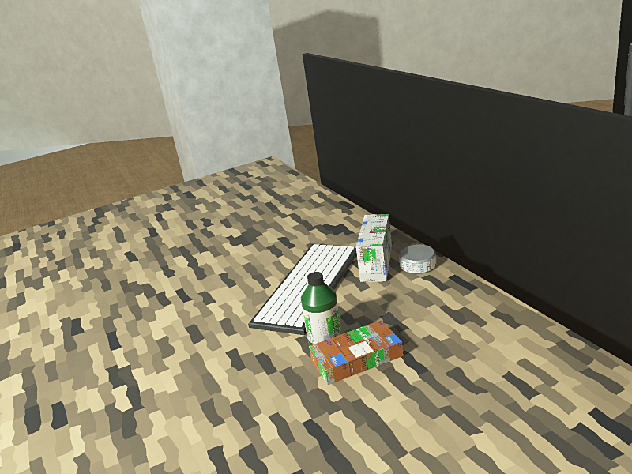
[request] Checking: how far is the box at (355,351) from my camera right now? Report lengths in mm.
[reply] Close to 1077 mm.
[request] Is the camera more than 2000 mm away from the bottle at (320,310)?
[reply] no
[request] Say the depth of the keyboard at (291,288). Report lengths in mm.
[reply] Looks like 1341 mm.
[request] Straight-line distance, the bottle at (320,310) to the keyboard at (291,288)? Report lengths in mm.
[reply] It comes to 245 mm.
